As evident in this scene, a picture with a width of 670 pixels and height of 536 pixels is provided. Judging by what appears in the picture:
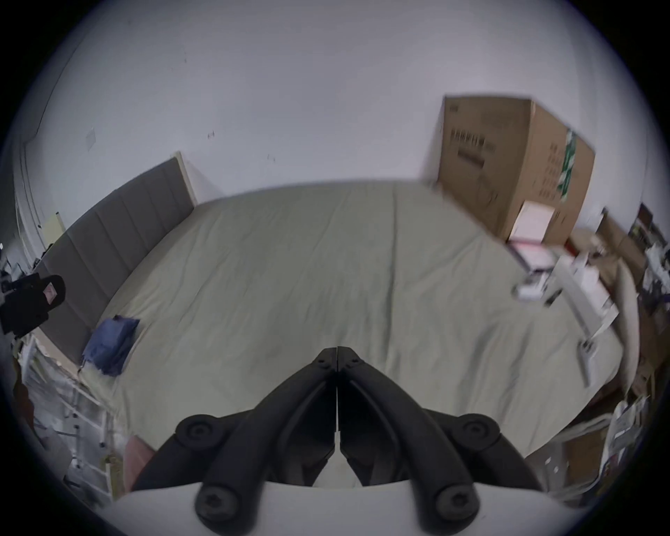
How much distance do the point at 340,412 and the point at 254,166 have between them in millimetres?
1171

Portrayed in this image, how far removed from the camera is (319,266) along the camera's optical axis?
1.609ft

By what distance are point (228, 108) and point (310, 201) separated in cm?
72.9

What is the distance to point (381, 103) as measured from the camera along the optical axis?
2.408 feet

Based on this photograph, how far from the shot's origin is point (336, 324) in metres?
0.364

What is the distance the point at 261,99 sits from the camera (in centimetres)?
71.1

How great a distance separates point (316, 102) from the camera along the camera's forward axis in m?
0.740

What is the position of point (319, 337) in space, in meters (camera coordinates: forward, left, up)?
(0.345, 0.029, -0.126)

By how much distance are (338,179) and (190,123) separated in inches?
37.84

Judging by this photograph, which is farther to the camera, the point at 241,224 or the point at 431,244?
the point at 241,224

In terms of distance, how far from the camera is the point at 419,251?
0.506m

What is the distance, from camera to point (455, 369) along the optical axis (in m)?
0.270

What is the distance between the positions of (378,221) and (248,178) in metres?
0.822

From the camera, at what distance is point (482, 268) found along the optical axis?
439 millimetres

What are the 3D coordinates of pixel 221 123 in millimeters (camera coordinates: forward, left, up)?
(766, 617, 787)

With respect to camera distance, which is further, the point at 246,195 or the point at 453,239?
the point at 246,195

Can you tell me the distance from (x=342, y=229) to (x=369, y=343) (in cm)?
37.9

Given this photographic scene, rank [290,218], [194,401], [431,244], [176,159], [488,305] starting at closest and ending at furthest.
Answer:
1. [194,401]
2. [488,305]
3. [431,244]
4. [290,218]
5. [176,159]

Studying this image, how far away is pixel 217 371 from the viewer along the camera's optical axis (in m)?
0.293

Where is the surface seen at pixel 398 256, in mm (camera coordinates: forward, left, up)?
(496, -165, 30)

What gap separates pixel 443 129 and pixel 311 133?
2.299 feet

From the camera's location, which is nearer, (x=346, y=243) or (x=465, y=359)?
(x=465, y=359)

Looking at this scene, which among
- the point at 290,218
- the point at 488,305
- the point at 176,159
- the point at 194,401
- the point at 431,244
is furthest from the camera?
the point at 176,159
